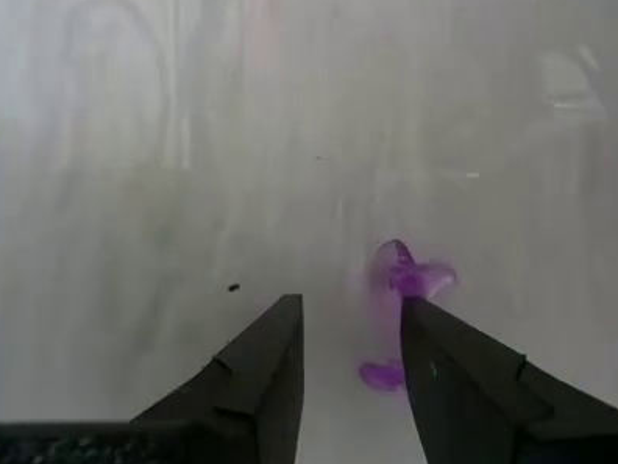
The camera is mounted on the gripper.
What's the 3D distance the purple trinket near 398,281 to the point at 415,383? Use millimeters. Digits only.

34

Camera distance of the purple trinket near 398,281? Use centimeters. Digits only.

12.4

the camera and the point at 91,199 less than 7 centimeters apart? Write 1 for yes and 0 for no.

0

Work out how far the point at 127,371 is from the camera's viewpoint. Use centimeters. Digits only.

10.2

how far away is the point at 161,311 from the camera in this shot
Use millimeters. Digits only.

104

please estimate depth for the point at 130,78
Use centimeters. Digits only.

10.1

